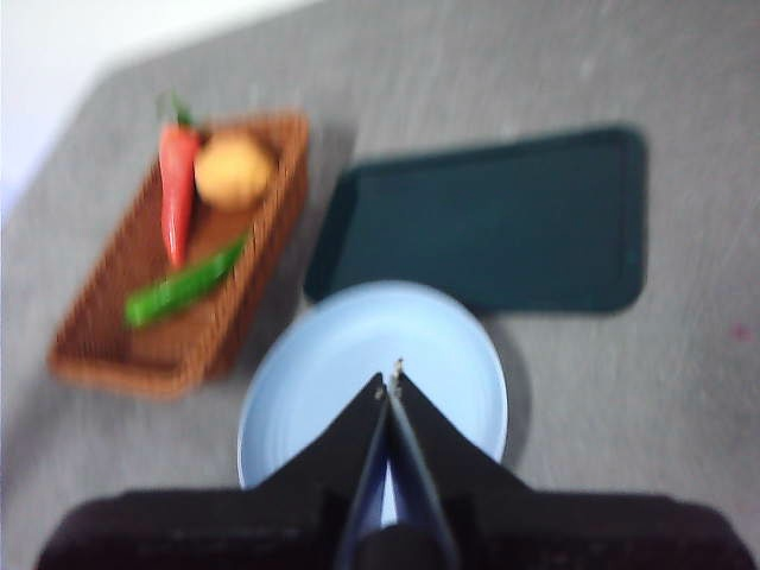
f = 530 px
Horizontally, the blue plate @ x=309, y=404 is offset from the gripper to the left.
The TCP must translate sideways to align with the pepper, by 19 centimeters left.
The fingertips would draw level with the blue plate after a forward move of 24 centimeters.
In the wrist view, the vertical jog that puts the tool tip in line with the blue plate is 17 centimeters down.
